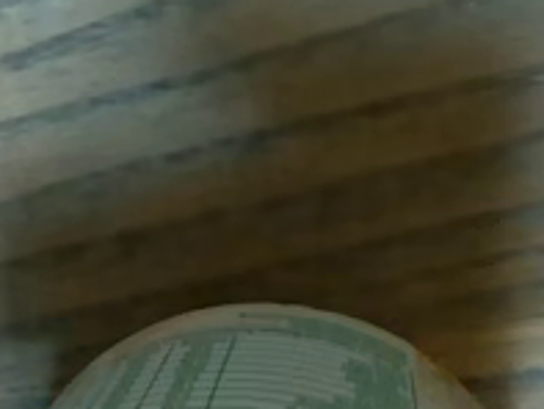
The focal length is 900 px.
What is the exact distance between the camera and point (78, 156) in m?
0.113

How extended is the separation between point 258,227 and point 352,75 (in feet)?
0.072

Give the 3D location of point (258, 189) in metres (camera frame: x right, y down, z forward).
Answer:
(-0.002, -0.002, 0.111)

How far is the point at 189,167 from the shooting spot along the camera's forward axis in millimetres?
112

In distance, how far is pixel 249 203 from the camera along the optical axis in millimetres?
112

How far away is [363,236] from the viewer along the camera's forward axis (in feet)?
0.365

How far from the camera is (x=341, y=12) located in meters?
0.106

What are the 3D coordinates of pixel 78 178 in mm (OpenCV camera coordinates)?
(-24, -3, 113)

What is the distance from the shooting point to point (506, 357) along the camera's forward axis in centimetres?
11.3

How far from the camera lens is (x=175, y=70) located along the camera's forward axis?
0.358 feet

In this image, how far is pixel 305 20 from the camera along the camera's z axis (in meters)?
0.107

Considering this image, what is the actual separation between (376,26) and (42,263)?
0.052 m

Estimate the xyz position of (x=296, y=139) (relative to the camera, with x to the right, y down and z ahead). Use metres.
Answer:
(0.003, -0.008, 0.110)

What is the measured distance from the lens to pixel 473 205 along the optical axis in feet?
0.358

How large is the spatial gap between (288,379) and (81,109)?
0.145 ft
